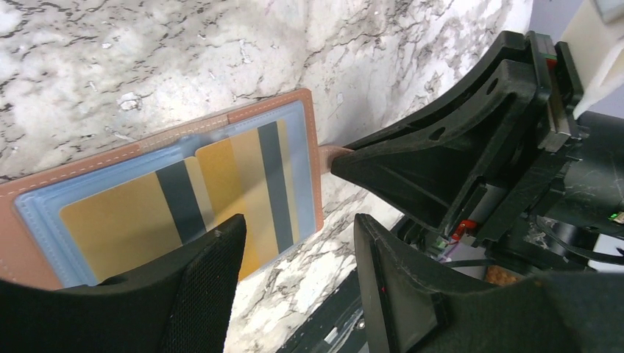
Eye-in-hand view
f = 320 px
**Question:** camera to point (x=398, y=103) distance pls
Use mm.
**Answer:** 270 mm, roughly.

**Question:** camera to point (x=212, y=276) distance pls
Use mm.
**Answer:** 99 mm, roughly.

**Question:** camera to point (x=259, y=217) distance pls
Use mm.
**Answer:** 186 mm, roughly.

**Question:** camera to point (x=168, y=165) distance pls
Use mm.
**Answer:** 140 mm, roughly.

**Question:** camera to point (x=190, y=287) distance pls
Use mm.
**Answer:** 82 mm, roughly.

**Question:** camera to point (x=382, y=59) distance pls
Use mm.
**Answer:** 237 mm, roughly.

